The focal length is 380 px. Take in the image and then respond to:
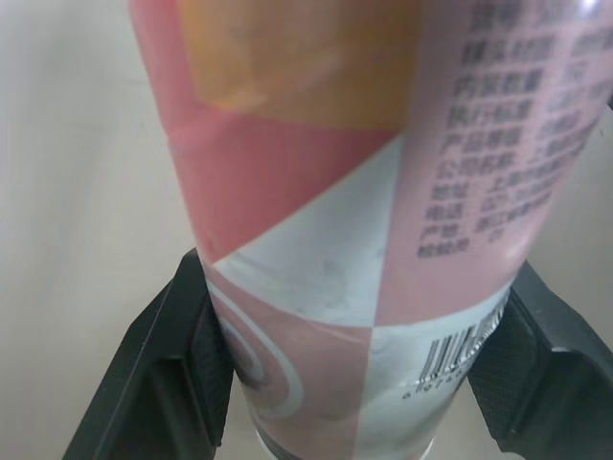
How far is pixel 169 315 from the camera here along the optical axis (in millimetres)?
61

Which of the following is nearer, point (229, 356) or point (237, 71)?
point (237, 71)

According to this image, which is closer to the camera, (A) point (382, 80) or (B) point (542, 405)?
(A) point (382, 80)

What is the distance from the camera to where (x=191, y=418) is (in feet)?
0.198

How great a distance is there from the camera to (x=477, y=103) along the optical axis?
0.132ft

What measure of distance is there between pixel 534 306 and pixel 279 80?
0.173 feet

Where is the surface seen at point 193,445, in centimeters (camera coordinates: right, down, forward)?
(-1.9, 3.6, 6.1)

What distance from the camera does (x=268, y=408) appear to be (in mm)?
66

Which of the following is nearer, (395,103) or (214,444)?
(395,103)

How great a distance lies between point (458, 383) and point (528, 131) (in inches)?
1.73

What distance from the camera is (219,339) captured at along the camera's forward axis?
6.7 centimetres

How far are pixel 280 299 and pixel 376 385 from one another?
0.79 inches

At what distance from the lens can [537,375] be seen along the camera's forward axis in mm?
57

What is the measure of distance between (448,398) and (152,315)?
0.053 m

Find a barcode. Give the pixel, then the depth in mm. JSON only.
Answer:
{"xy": [449, 359], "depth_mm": 58}

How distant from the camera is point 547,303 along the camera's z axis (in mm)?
61

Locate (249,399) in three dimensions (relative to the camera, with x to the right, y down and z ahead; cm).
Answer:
(-1.1, 3.2, 7.1)

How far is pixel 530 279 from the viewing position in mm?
65
